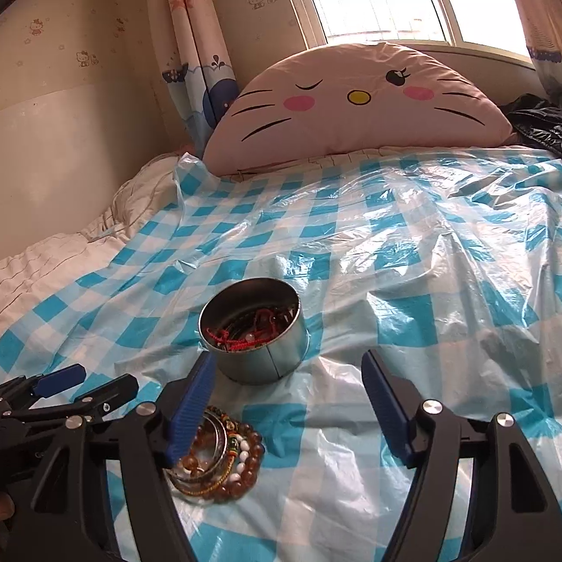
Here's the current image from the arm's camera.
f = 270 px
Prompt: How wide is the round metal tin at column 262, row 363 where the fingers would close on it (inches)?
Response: 3.6 in

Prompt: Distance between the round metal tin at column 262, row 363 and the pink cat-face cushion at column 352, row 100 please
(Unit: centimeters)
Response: 81.1 cm

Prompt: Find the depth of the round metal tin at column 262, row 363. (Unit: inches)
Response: 8.3 in

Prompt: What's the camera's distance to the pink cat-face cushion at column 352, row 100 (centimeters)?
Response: 65.0 cm

